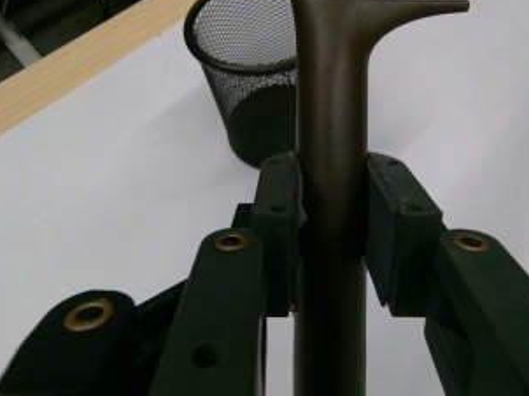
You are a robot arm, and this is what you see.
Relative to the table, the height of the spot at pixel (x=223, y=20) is 3 in.
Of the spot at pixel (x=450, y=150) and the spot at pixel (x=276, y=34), the spot at pixel (x=450, y=150) is lower.
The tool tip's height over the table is 5 in.
